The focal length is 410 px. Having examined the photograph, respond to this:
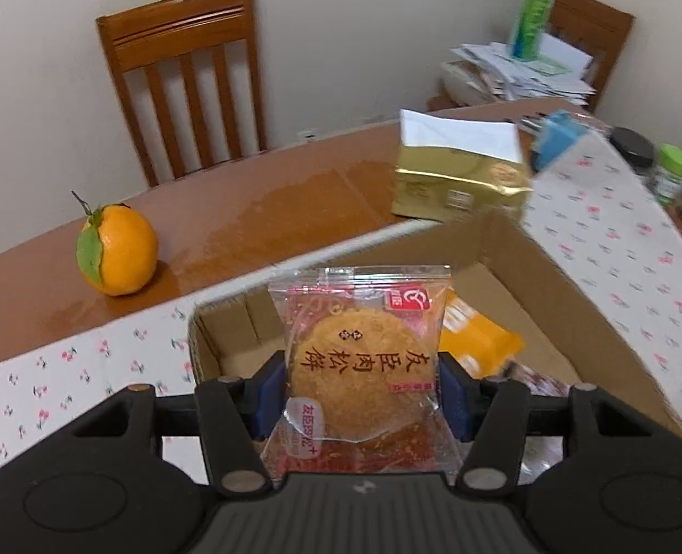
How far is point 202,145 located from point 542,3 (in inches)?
40.57

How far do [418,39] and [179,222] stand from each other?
1.076 m

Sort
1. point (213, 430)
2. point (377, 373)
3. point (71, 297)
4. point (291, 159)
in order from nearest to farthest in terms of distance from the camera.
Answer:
point (213, 430), point (377, 373), point (71, 297), point (291, 159)

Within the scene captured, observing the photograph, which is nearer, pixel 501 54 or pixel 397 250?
pixel 397 250

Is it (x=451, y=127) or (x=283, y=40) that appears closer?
(x=451, y=127)

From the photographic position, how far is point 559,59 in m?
1.073

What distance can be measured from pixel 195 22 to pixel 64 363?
0.844 meters

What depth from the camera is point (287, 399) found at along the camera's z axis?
13.7cm

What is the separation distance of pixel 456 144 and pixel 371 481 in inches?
15.59

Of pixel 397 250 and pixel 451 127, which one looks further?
pixel 451 127

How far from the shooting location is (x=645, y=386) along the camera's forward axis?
8.28 inches

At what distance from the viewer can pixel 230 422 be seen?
0.082 m

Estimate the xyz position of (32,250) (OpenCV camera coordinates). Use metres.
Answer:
(-0.382, -0.029, 0.402)

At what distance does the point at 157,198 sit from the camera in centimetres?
45.0

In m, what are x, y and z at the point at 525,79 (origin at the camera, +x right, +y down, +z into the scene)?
(0.486, -0.525, 0.922)

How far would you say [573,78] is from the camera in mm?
1008

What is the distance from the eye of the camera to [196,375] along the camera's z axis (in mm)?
227

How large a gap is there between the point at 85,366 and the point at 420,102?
1.323 m

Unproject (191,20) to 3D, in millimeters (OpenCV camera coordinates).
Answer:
(-365, -601, 790)

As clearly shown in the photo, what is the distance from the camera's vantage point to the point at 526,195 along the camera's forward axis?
361mm

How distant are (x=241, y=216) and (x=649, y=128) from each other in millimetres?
1249

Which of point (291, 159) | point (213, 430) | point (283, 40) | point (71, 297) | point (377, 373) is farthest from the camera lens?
point (283, 40)

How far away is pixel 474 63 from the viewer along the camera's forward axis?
1.033 meters
